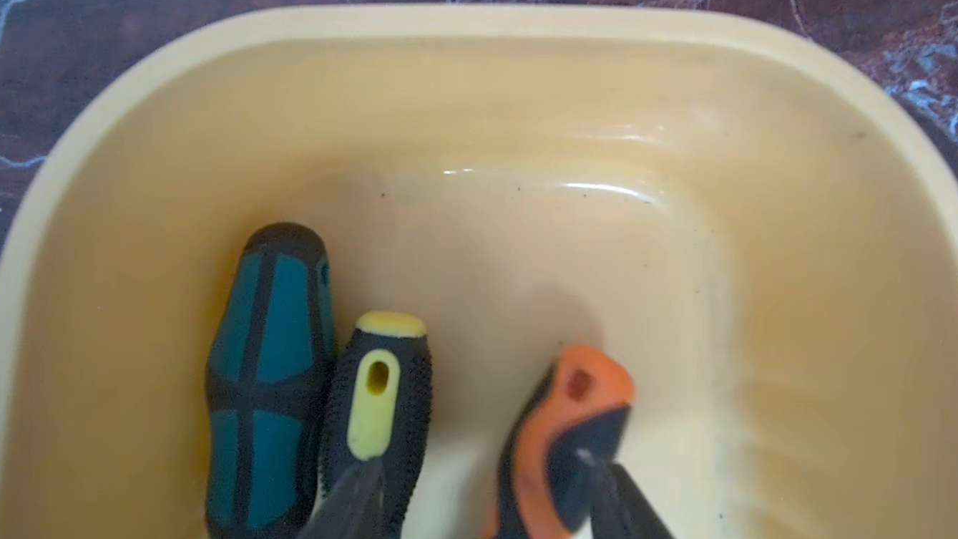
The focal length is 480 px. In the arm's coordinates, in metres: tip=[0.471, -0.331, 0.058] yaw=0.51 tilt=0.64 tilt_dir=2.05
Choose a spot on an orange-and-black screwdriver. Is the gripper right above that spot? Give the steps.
Orange-and-black screwdriver: pixel (569, 426)
Spot straight below the gripper: (481, 436)
Error right in the picture ≈ 0.020 m
Error up in the picture ≈ 0.007 m
Picture right, in the arm's axes = (cos(yaw), sin(yaw)) = (cos(0.51), sin(0.51)) = (0.873, 0.488)
Picture up, in the arm's axes = (-sin(yaw), cos(yaw)) = (-0.488, 0.873)
Move = error right × picture right + error up × picture up = 0.020 × (0.873, 0.488) + 0.007 × (-0.488, 0.873) = (0.014, 0.016) m
New position = tip + move = (0.471, -0.331) + (0.014, 0.016) = (0.485, -0.315) m
Distance to move = √(0.014² + 0.016²) = 0.021 m
Lined up (within 0.02 m)? 0.021 ≥ 0.02, so no
